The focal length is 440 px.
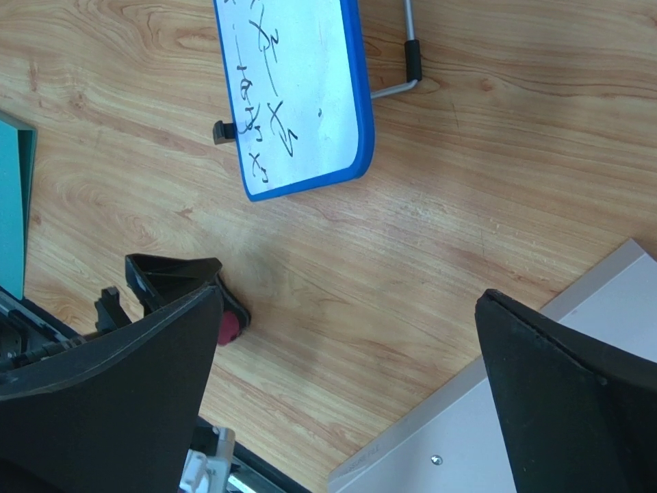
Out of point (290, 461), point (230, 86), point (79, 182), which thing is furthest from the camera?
point (79, 182)

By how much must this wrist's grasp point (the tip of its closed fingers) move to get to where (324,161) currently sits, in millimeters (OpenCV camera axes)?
(-8, -58, 65)

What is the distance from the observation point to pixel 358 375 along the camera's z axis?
1.189 ft

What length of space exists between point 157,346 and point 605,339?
251 millimetres

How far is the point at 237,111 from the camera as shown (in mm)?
348

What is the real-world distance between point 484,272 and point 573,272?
55mm

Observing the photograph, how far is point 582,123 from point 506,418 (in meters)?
0.213

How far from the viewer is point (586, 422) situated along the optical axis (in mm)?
77

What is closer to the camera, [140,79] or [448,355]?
[448,355]

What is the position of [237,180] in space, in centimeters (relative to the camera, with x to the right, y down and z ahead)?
(-8.1, -5.9, 39.9)

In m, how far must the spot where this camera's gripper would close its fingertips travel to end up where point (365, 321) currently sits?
0.209

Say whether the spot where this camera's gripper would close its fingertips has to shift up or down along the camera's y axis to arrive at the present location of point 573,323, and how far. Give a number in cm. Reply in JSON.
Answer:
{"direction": "down", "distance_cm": 2.9}

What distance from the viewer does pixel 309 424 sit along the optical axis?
395 millimetres

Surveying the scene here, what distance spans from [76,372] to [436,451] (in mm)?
297

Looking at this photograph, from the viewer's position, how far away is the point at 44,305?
59.0 centimetres

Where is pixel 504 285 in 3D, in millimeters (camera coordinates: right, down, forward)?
(120, 27, 294)

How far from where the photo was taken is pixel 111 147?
480 millimetres

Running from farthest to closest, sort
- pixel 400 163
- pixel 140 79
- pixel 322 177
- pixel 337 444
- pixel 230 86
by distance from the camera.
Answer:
1. pixel 140 79
2. pixel 337 444
3. pixel 230 86
4. pixel 400 163
5. pixel 322 177

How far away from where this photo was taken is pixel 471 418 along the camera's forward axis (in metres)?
0.300

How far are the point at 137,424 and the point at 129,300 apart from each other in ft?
1.454

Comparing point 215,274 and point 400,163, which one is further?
point 215,274

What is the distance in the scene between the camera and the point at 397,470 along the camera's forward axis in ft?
1.104

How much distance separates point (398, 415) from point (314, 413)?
81 mm

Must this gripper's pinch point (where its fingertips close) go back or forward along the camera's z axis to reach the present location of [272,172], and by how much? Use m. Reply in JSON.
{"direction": "forward", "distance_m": 0.145}

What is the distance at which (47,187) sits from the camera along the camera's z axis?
1.807 ft

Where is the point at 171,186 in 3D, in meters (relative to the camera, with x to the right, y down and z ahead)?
(-0.154, -0.059, 0.441)

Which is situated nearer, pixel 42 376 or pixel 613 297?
pixel 42 376
